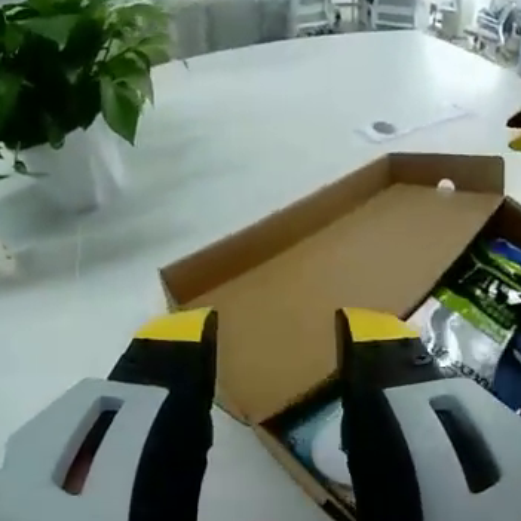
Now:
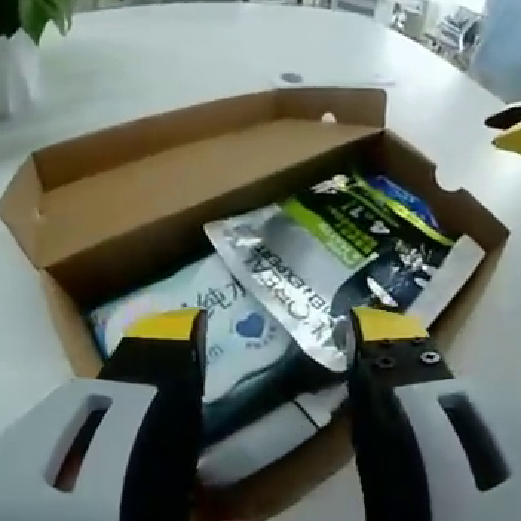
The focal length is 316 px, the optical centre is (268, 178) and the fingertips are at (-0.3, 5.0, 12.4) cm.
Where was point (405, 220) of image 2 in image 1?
out of view
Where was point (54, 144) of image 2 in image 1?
[182, 258]
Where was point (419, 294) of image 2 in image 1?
out of view
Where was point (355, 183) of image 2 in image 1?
[487, 256]
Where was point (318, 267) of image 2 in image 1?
[478, 352]
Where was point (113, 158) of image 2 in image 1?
[244, 260]
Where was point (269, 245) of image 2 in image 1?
[439, 342]
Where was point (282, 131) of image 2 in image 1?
[404, 203]
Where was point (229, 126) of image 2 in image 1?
[352, 204]
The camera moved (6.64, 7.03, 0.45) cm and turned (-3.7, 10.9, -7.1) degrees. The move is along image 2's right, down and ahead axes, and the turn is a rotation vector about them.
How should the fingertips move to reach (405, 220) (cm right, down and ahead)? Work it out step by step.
Same point in image 1: out of view, so can't triangulate
Estimated depth ≈ 23.3 cm
Right of the camera ≈ 10.9 cm
Down from the camera ≈ 3.4 cm
Offset = (right, down, depth) - fingertips = (10.9, 3.4, 23.3) - (-0.3, 5.0, 12.4) = (11.2, -1.6, 10.9) cm
Between the fingers? no
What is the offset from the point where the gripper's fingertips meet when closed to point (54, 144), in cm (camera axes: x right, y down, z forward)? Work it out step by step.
Same point in image 1: (182, 258)
Lens distortion: too large to triangulate
Estimated depth ≈ 23.9 cm
Right of the camera ≈ -19.6 cm
Down from the camera ≈ -3.0 cm
Offset = (right, down, depth) - fingertips = (-19.6, -3.0, 23.9) - (-0.3, 5.0, 12.4) = (-19.3, -8.0, 11.5) cm
Between the fingers? no
